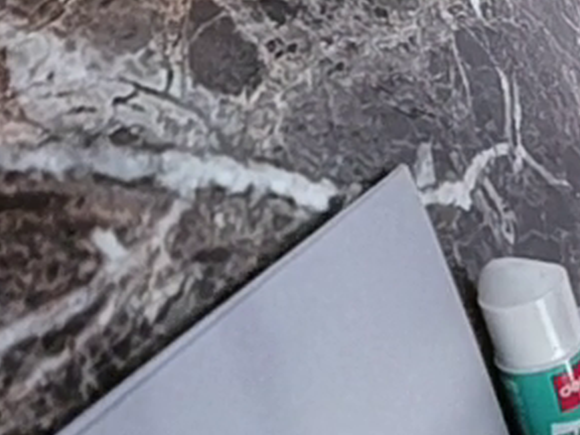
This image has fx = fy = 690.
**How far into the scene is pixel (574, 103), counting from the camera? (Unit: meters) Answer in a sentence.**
In camera coordinates, pixel (574, 103) has a depth of 0.255m.

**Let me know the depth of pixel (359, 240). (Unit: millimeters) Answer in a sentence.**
Pixel (359, 240) has a depth from the camera of 122mm.

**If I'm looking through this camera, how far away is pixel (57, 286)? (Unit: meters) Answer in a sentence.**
The range from the camera to pixel (57, 286) is 0.077m.

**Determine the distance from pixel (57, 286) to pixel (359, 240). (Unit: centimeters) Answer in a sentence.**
The actual distance between pixel (57, 286) and pixel (359, 240) is close to 5.9cm.

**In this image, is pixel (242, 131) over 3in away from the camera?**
yep

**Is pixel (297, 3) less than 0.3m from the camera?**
yep

